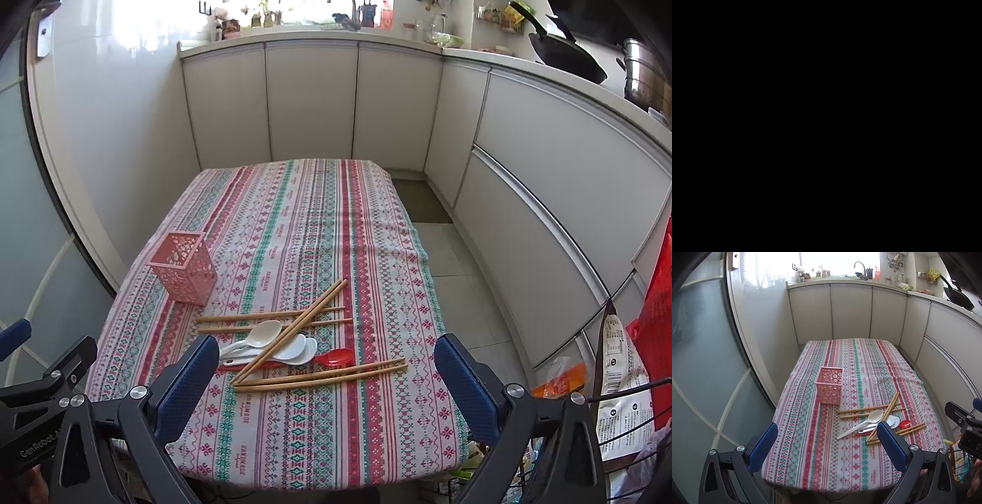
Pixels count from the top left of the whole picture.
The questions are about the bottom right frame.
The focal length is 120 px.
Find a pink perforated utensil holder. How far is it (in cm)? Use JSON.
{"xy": [829, 385], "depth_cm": 32.8}
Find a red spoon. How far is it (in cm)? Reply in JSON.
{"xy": [904, 424], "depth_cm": 31.2}
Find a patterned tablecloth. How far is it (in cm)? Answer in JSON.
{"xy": [857, 360], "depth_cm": 57.8}
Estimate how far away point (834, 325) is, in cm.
111.0
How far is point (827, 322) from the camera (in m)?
1.089
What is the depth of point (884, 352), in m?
0.624
